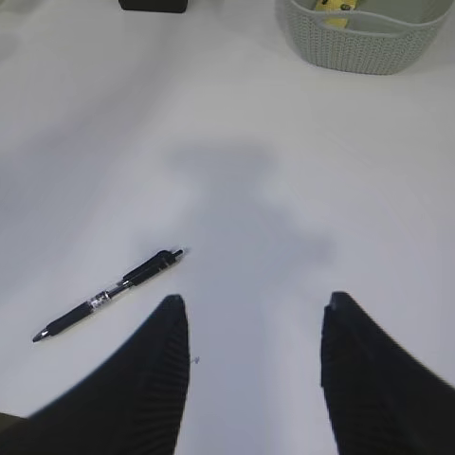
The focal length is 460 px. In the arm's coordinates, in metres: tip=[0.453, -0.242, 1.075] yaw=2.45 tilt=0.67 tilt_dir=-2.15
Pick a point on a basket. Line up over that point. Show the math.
Basket: pixel (386, 33)
Spot straight below the gripper: (275, 317)
Gap right in the image ≈ 0.100 m
Gap up in the image ≈ 0.235 m
Image right, in the arm's axes = (cos(yaw), sin(yaw)) = (cos(2.45), sin(2.45)) = (-0.770, 0.638)
Image up, in the arm's axes = (-sin(yaw), cos(yaw)) = (-0.638, -0.770)
Move = gap right * image right + gap up * image up = 0.100 * (-0.770, 0.638) + 0.235 * (-0.638, -0.770) = (-0.227, -0.117) m
Target = tip + move = (0.453, -0.242) + (-0.227, -0.117) = (0.226, -0.359) m
Length of the move = sqrt((-0.227)^2 + (-0.117)^2) = 0.255 m
Lined up already (within 0.02 m)? 0.255 >= 0.02, so no
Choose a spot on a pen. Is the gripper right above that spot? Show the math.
Pen: pixel (165, 258)
Spot straight below the gripper: (275, 317)
Gap right in the image ≈ -0.098 m
Gap up in the image ≈ 0.054 m
Image right, in the arm's axes = (cos(yaw), sin(yaw)) = (cos(2.45), sin(2.45)) = (-0.770, 0.638)
Image up, in the arm's axes = (-sin(yaw), cos(yaw)) = (-0.638, -0.770)
Move = gap right * image right + gap up * image up = -0.098 * (-0.770, 0.638) + 0.054 * (-0.638, -0.770) = (0.041, -0.104) m
Target = tip + move = (0.453, -0.242) + (0.041, -0.104) = (0.494, -0.346) m
Length of the move = sqrt(0.041^2 + (-0.104)^2) = 0.112 m
Lined up (within 0.02 m)? 0.112 >= 0.02, so no
